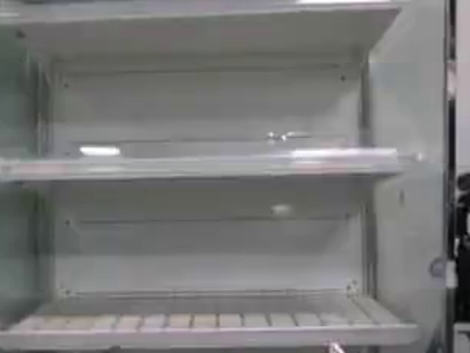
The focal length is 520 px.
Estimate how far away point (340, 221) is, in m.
1.456
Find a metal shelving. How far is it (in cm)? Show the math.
Location: (315, 319)
Endpoints: (16, 324), (396, 318)
Apparent size = √((396 - 16)² + (324 - 318)²) = 380 px
True size ≈ 87.8 cm
Distance from the camera = focal length × true size / apparent size = 520 × 87.8 / 380 = 120.1 cm
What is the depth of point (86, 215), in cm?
146.9
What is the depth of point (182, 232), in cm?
146.8
